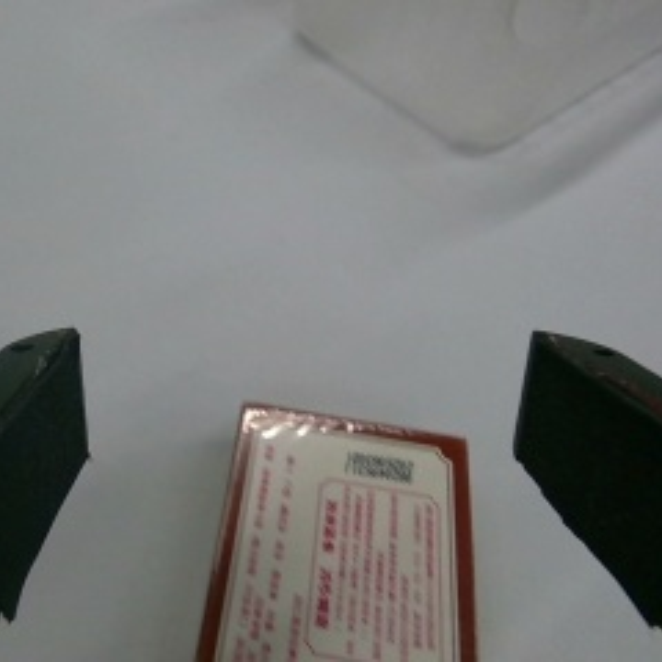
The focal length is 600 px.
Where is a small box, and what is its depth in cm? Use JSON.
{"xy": [343, 575], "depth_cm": 12.9}
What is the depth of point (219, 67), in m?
0.284
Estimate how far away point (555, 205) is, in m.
0.242
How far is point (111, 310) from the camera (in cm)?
20.2
